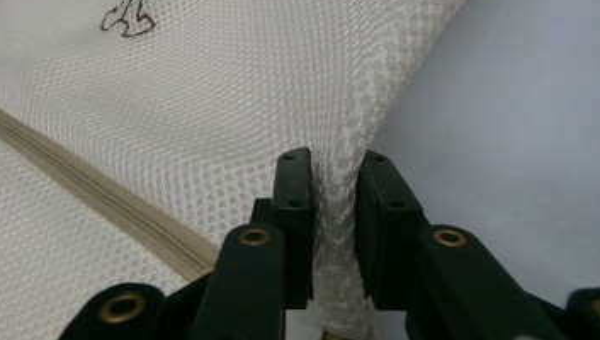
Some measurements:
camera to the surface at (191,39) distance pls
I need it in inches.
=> around 7.5 in
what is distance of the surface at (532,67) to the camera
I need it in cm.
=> around 14.4 cm
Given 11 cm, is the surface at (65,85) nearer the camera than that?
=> nope
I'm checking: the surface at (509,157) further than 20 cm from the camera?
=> nope
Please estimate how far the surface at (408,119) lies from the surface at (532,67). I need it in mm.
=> around 53 mm
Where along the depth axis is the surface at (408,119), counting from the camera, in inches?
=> around 5.7 in
